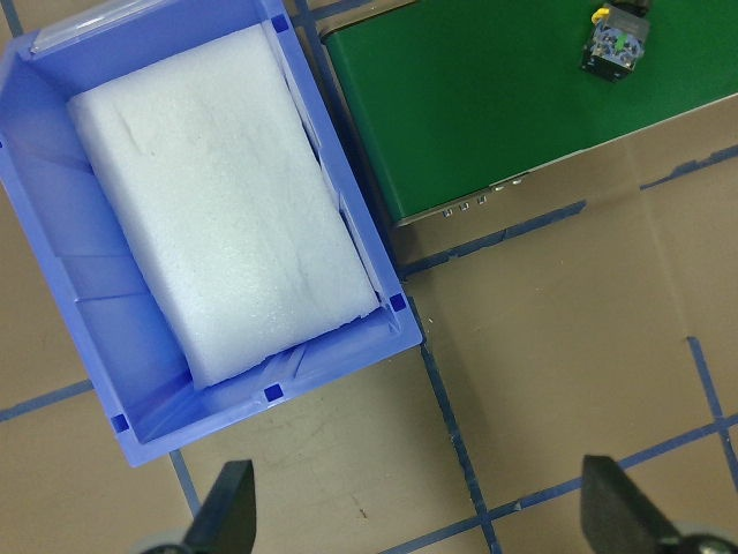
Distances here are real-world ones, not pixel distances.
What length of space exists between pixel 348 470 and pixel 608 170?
359mm

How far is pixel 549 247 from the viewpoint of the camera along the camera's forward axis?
1.588 feet

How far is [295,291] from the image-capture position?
0.432 meters

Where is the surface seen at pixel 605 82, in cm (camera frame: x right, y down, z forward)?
(17.9, -14.9, 41.1)

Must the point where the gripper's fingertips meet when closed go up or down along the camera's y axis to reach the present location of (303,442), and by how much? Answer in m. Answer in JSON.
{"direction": "down", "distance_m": 0.090}

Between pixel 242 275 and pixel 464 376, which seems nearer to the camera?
pixel 242 275

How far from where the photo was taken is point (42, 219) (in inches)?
13.24

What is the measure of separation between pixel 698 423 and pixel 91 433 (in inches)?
21.66

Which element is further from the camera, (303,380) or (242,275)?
(242,275)

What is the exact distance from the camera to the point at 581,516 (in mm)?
145

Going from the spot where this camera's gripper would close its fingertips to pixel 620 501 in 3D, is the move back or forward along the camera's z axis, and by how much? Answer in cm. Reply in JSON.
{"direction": "back", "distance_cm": 3.9}

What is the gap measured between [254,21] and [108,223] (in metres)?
0.197

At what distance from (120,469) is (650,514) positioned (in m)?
0.465

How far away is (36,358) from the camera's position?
45.8 centimetres

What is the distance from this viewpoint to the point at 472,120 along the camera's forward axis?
1.325ft

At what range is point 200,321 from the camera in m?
0.427

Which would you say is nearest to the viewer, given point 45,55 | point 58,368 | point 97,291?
point 97,291

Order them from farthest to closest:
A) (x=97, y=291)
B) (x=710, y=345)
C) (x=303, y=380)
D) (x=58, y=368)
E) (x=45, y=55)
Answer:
(x=710, y=345)
(x=58, y=368)
(x=45, y=55)
(x=97, y=291)
(x=303, y=380)

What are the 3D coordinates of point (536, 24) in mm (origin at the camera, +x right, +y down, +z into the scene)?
(124, -192, 407)

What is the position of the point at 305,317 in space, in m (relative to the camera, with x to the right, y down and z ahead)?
(-0.056, 0.034, 0.434)

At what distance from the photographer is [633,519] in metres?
0.115

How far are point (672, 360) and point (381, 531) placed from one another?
1.020ft

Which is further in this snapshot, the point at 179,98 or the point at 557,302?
the point at 557,302

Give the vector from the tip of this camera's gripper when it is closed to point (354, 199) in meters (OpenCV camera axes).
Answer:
(-0.025, -0.108, 0.185)

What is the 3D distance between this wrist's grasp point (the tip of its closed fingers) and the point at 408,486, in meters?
0.347

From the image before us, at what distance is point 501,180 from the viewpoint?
0.406 meters

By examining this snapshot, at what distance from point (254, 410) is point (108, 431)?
212 mm
